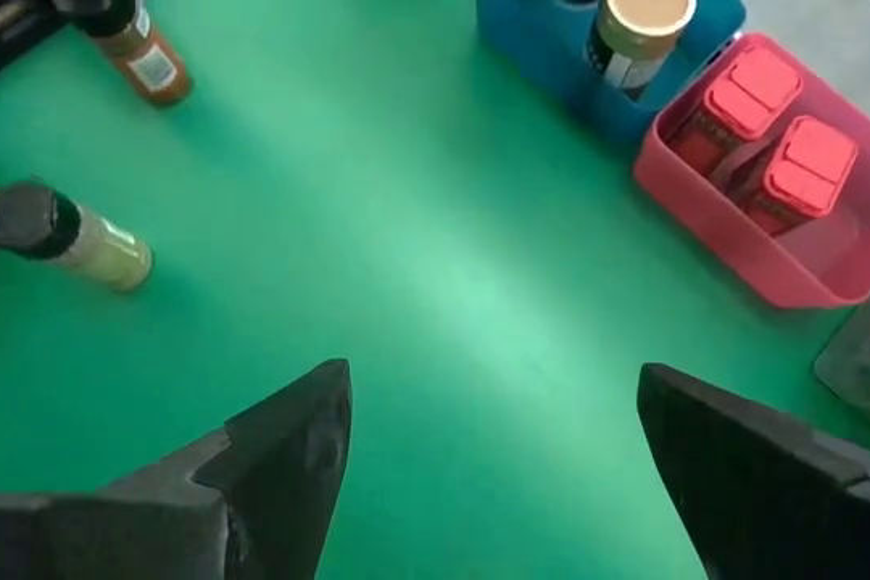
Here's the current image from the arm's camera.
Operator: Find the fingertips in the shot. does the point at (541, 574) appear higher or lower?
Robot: The point at (541, 574) is lower in the shot.
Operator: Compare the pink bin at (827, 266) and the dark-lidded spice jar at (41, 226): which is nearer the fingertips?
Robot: That would be the dark-lidded spice jar.
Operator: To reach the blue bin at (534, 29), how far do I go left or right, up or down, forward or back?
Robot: Shift 5.6 cm to the right, 10.6 cm up and 35.9 cm forward.
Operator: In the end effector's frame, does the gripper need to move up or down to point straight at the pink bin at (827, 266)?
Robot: In the gripper frame, the vertical direction toward the pink bin at (827, 266) is down.
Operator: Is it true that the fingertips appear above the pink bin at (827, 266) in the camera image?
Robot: No.
